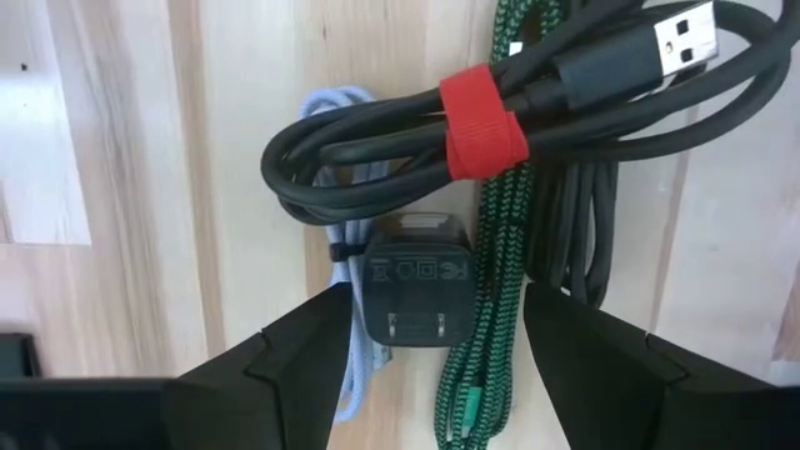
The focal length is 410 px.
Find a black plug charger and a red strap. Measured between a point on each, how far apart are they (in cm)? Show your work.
Black plug charger: pixel (418, 256), depth ≈ 10.7 cm
Red strap: pixel (488, 144), depth ≈ 9.5 cm
Difference across the image ≈ 3.1 cm
Depth difference = 10.7 - 9.5 = 1.2 cm
Total distance = √(difference across the image² + depth difference²) = √(3.1² + 1.2²) = 3.3 cm
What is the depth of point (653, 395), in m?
0.06
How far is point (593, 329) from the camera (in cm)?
7.7
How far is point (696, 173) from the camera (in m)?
0.14
